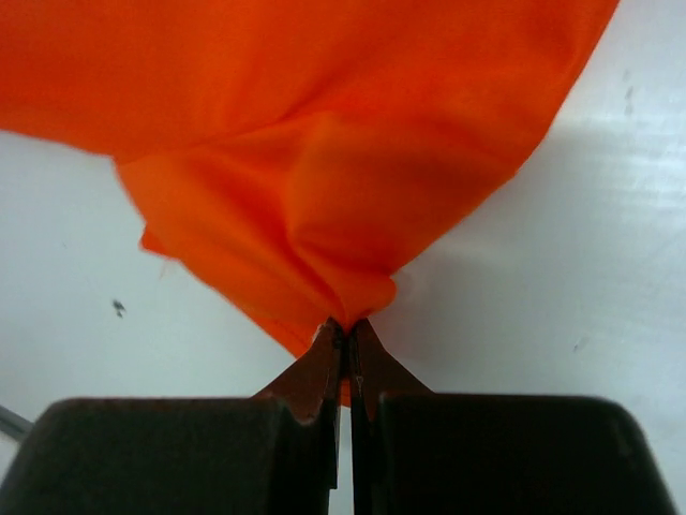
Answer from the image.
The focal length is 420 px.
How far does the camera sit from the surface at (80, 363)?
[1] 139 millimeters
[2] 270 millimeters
2

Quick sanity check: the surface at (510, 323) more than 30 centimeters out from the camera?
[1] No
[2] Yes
1

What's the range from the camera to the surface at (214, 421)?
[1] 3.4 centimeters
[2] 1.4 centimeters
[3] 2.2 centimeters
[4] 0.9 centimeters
1

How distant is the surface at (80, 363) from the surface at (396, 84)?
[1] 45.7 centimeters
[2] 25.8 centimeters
2

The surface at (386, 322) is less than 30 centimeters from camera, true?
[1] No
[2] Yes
2

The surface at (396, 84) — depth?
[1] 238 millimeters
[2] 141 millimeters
2

